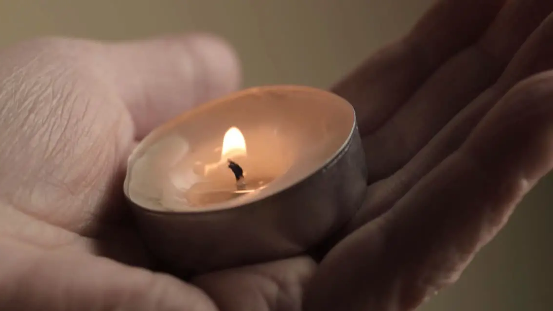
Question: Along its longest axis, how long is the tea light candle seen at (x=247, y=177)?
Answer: 3.7 cm

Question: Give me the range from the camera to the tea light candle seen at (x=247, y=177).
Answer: 16.8 cm

